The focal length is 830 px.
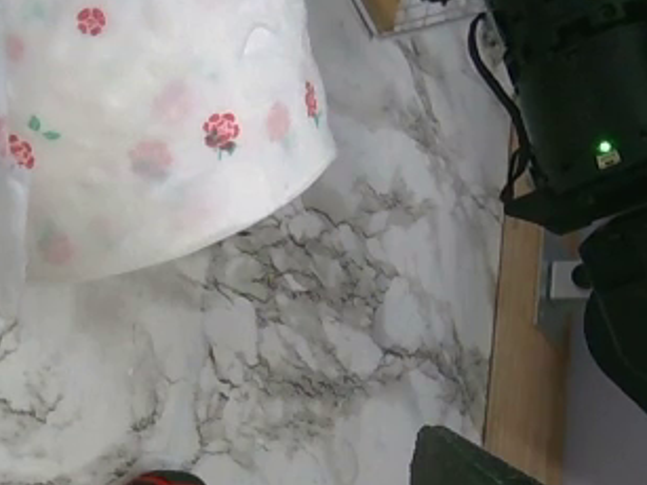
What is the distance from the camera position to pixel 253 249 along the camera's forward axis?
1.262ft

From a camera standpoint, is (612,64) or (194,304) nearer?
(612,64)

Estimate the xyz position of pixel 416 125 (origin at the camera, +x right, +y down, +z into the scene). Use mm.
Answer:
(59, -75, 570)

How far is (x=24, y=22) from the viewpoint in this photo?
17.1cm

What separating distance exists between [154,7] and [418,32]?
0.42 meters

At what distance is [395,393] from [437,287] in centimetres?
10.1

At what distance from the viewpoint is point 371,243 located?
19.73 inches

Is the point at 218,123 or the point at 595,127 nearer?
the point at 218,123

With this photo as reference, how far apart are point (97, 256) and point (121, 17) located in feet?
0.18

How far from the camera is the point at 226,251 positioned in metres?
0.36

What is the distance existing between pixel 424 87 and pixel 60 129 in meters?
0.43

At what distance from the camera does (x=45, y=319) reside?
0.872ft

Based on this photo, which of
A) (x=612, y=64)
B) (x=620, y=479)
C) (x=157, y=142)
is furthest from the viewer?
(x=620, y=479)

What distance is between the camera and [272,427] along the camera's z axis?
39.2 centimetres

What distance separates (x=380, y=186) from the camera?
0.52 meters

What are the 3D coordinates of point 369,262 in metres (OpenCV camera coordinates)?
(0.026, 0.013, 0.497)

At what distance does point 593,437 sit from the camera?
872 mm

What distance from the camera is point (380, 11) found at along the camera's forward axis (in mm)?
502

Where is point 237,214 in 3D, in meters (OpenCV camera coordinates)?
(-0.021, -0.007, 0.199)

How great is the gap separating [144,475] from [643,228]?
7.71 inches

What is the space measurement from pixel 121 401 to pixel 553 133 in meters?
0.18

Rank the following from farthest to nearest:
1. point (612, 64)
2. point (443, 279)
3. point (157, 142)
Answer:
point (443, 279) → point (612, 64) → point (157, 142)

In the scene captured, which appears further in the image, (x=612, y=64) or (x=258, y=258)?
(x=258, y=258)
